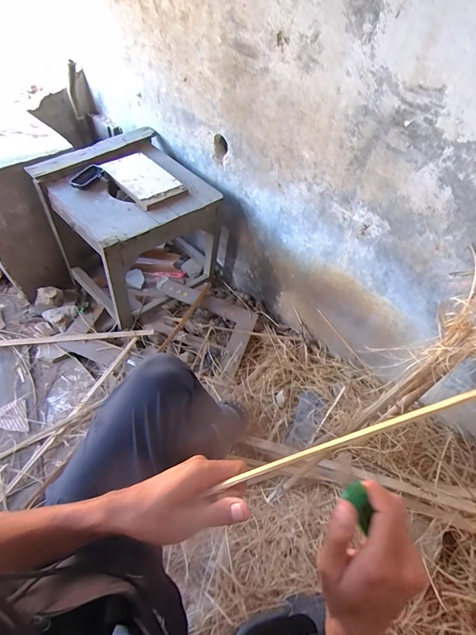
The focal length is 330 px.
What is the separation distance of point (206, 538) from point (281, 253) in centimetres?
82.6

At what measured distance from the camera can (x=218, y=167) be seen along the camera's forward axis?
3.560 feet

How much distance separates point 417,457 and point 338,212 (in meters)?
0.711

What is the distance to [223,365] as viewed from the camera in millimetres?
1132

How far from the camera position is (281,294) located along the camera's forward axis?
47.99 inches

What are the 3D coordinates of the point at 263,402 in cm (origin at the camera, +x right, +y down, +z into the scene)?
(8.1, 27.1, 107.0)

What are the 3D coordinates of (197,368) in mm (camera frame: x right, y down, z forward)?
(-137, 172, 1134)

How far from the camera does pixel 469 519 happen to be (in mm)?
788

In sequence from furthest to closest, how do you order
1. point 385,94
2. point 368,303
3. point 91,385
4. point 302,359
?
point 302,359 → point 91,385 → point 368,303 → point 385,94

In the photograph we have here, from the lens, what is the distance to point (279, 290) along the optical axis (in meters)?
1.220

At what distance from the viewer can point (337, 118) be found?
2.447 ft

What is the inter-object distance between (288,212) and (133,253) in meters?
0.461

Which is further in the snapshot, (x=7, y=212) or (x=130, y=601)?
(x=7, y=212)

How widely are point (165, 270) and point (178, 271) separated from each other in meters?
0.055

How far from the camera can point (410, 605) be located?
0.717 metres

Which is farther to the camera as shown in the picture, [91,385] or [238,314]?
[238,314]

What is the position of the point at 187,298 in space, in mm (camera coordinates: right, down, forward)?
(-186, -71, 1232)

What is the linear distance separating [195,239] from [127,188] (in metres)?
0.363

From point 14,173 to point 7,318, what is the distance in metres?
0.507

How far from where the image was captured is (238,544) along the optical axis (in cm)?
80.9

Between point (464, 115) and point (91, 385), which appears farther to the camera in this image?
point (91, 385)

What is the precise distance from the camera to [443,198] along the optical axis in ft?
2.237

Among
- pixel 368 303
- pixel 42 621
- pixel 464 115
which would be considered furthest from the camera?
pixel 368 303
